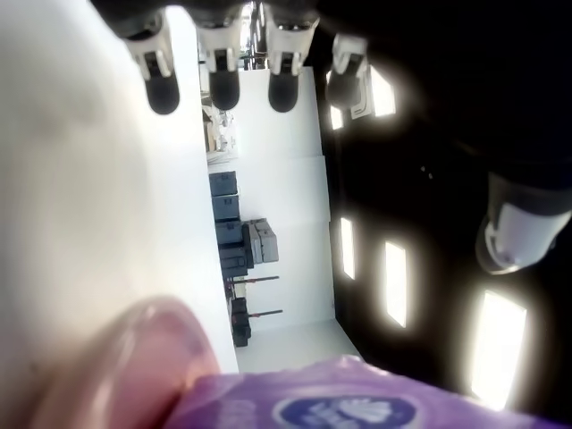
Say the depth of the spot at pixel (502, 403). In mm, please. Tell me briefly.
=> The depth of the spot at pixel (502, 403) is 1661 millimetres.
